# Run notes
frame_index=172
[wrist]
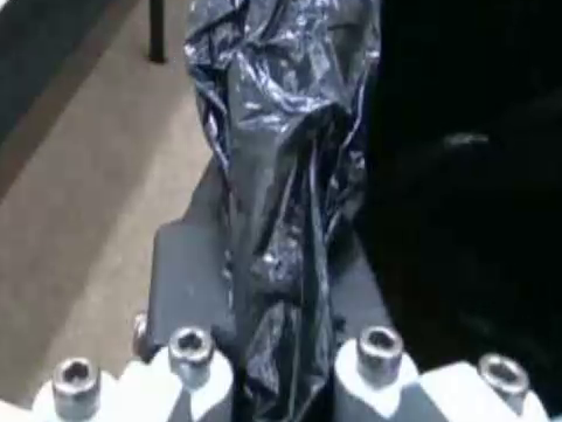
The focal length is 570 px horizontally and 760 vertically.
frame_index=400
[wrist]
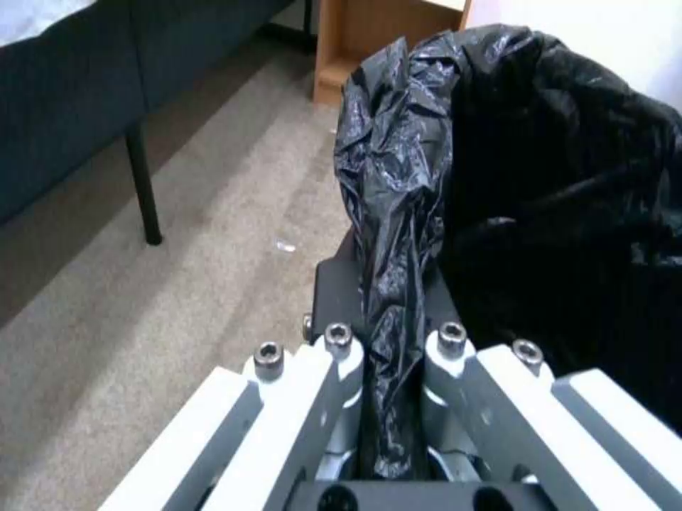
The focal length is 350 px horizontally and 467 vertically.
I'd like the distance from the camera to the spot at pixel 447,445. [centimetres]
9.4cm
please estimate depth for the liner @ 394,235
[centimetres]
10.2cm
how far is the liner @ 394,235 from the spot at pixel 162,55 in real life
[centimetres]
55.2cm
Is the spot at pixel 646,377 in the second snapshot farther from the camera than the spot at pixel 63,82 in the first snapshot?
no
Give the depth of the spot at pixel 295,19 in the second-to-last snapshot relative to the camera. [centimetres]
11.5cm
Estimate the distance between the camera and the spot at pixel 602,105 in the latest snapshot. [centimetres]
16.3cm
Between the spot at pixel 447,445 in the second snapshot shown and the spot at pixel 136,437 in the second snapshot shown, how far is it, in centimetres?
46.0cm
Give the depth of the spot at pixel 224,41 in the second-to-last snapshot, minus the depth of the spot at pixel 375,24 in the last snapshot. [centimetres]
-108.8cm
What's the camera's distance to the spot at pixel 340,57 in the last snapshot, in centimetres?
118.0cm
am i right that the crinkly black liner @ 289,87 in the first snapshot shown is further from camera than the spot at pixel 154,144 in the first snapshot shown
no
